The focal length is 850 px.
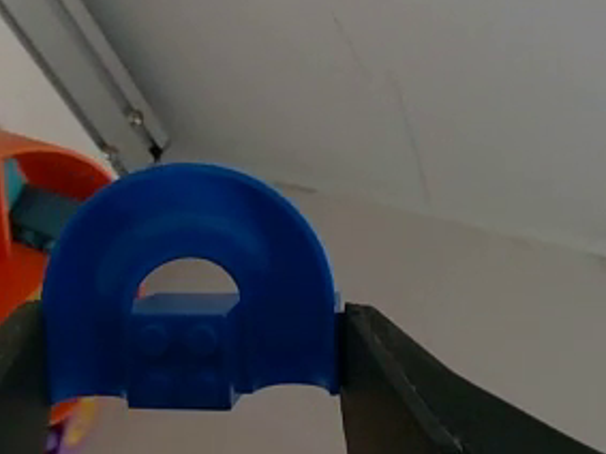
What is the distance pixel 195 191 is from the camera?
13.1 centimetres

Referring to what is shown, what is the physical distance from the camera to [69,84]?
46.2 centimetres

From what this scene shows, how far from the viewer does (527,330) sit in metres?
0.450

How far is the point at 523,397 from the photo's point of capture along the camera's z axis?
1.413 feet

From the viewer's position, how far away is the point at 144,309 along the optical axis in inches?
5.26

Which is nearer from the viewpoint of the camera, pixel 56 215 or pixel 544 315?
pixel 56 215

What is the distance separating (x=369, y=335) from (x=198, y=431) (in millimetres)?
367

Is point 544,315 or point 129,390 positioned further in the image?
point 544,315

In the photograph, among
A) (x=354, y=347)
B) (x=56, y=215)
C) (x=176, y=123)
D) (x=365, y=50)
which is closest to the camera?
(x=354, y=347)

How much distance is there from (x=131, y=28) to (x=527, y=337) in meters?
0.273

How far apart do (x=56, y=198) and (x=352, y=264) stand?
201 millimetres

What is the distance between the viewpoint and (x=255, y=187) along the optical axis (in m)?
0.132

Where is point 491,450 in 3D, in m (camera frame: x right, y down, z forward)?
(0.017, 0.021, 0.082)

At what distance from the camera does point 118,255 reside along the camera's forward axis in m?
0.130

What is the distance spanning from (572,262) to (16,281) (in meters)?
0.295

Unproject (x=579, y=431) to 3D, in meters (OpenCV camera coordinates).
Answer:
(0.129, 0.096, 0.415)

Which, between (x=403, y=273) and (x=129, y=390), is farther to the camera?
(x=403, y=273)

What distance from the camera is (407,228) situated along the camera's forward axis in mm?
505

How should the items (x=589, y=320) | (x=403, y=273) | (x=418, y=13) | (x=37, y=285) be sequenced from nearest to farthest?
(x=37, y=285) → (x=418, y=13) → (x=589, y=320) → (x=403, y=273)

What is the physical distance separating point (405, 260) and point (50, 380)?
0.382m

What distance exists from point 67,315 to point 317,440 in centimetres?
33.6

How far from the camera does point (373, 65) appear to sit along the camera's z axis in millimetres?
419

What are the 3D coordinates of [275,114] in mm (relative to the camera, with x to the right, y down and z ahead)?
(-17, -66, 494)
